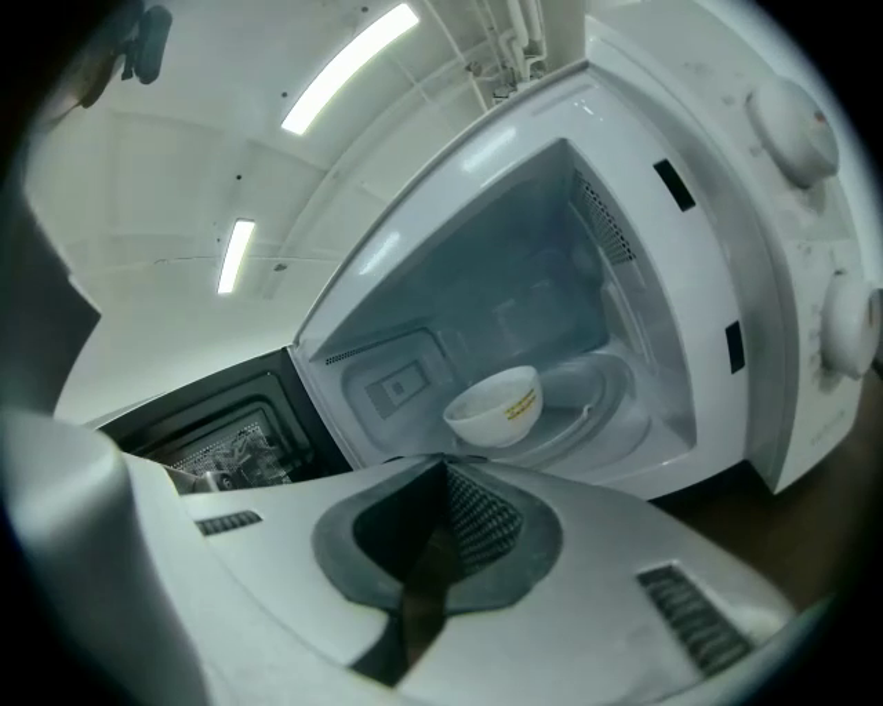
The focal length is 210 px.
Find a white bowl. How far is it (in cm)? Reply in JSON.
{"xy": [498, 410], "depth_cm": 14.8}
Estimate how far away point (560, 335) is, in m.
0.336
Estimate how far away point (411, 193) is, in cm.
10.1
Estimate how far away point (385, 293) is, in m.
0.150
